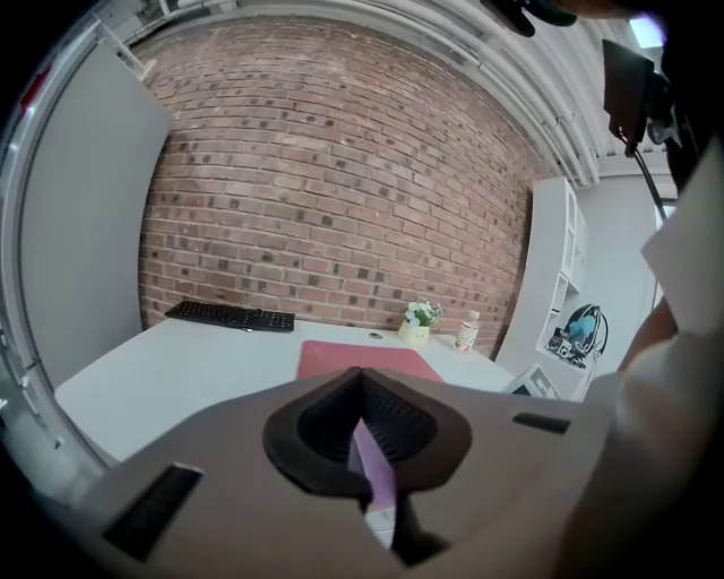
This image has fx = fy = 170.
Point <429, 152> lies at roughly 25.8 in from the camera.
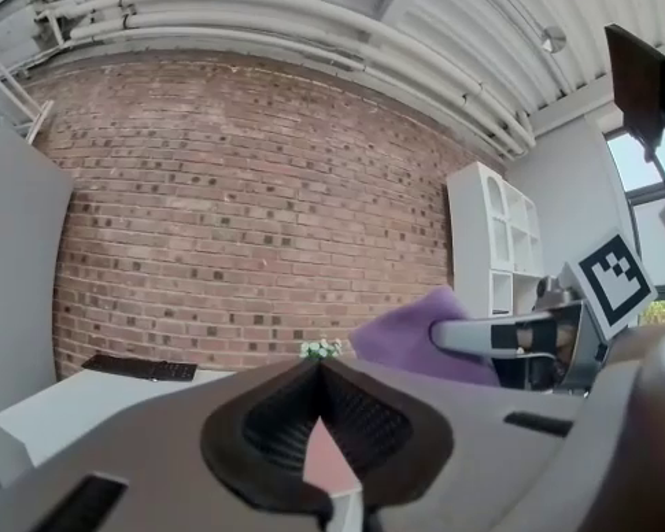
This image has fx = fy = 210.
Point <163, 222> lies at roughly 27.8 in from the camera.
